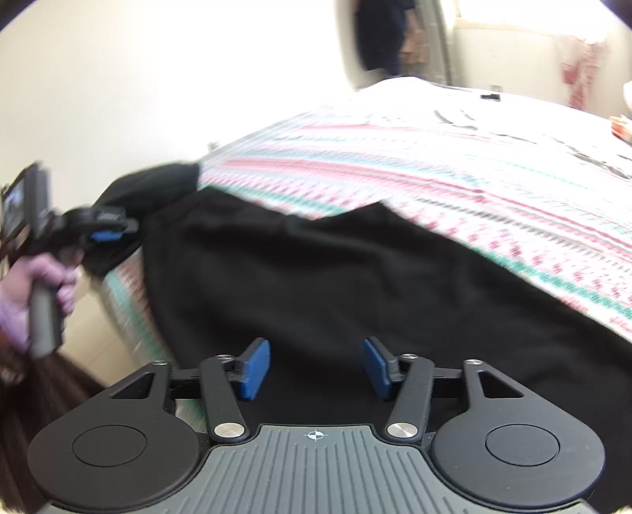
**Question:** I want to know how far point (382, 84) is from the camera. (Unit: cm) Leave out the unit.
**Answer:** 127.6

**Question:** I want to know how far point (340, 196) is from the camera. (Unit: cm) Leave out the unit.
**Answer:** 44.9

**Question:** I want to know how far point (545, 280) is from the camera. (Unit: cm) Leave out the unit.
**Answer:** 23.8

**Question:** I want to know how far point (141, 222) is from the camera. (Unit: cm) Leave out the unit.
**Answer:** 49.1

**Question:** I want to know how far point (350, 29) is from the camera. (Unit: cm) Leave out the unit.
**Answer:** 179.2

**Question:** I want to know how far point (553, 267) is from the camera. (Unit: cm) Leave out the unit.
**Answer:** 24.8

